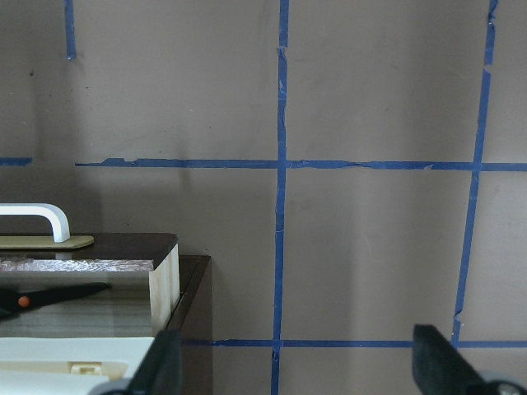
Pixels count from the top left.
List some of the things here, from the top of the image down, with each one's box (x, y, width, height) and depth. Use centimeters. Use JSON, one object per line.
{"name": "brown wooden box", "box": [0, 234, 212, 161], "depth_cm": 30.9}
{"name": "black scissors", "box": [0, 282, 110, 37], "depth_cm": 35.8}

